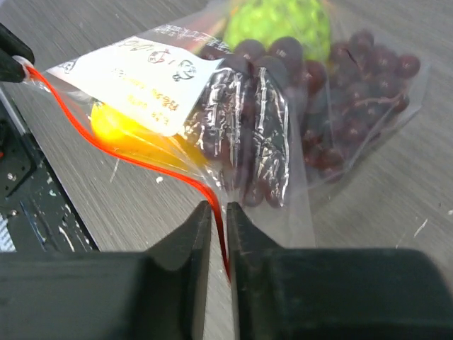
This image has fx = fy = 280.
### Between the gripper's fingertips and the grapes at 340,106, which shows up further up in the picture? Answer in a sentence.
The grapes at 340,106 is further up in the picture.

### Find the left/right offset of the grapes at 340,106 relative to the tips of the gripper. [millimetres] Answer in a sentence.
Lining my fingers up with the grapes at 340,106 takes a sideways move of 104 mm to the right.

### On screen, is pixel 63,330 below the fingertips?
Yes.

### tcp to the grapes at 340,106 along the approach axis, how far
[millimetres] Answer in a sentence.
Measured along the approach axis, the fingertips are short of the grapes at 340,106 by 116 mm.

